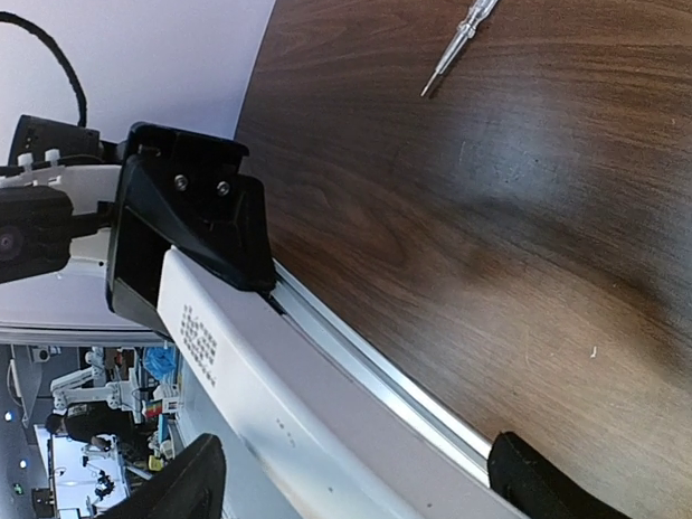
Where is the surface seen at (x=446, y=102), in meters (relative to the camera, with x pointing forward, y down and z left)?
(0.256, -0.115, -0.074)

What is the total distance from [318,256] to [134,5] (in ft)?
1.670

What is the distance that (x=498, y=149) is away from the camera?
0.222 meters

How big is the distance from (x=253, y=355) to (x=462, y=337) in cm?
18.2

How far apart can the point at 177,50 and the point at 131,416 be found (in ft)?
11.120

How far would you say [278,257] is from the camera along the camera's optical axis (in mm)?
440

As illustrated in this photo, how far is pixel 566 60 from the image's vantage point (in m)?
0.181

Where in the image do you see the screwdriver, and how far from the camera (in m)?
[463, 35], 0.236 m

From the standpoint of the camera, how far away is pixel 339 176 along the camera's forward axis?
354 millimetres

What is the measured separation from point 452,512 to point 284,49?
54.9 centimetres

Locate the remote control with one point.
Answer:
[323,426]

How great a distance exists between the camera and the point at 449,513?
0.060 meters

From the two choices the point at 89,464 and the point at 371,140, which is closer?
the point at 371,140

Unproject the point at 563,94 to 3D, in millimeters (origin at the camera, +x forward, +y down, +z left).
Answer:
(185, -98, -129)

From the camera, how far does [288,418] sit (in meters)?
0.075

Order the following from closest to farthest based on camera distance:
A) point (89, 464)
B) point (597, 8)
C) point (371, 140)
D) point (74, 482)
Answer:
point (597, 8) → point (371, 140) → point (74, 482) → point (89, 464)

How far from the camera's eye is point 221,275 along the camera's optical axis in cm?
11.8

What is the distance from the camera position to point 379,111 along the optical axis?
1.028 ft

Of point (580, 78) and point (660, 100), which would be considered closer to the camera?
point (660, 100)
